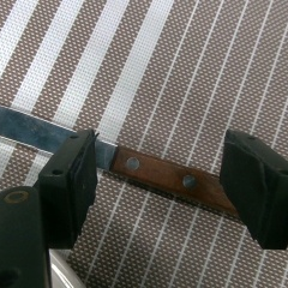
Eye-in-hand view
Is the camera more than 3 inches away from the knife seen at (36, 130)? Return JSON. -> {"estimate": true}
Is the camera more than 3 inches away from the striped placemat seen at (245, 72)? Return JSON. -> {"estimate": true}
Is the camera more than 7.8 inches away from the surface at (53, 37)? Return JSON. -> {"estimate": false}
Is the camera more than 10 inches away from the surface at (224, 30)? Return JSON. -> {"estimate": false}
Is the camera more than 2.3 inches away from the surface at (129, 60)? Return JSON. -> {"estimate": true}
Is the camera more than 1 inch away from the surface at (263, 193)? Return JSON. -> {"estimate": true}
